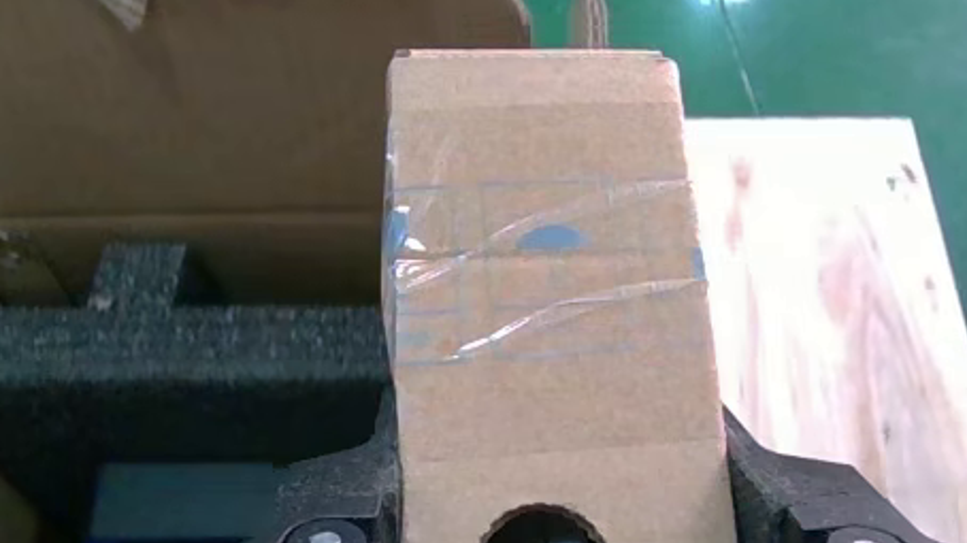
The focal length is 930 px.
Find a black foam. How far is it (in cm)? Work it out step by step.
Pixel: (139, 377)
Edges: (120, 245), (186, 461)
Span in pixels = sqrt((186 - 120)**2 + (461 - 245)**2) = 226 px
Actual span ~ 10.8 cm
Depth = focal length * actual span / span in pixels = 930 * 10.8 / 226 = 44.4 cm
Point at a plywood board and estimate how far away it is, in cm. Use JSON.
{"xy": [842, 341], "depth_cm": 126.7}
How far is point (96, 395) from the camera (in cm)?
41.7
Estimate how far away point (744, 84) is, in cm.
159.8
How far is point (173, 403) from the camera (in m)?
0.424
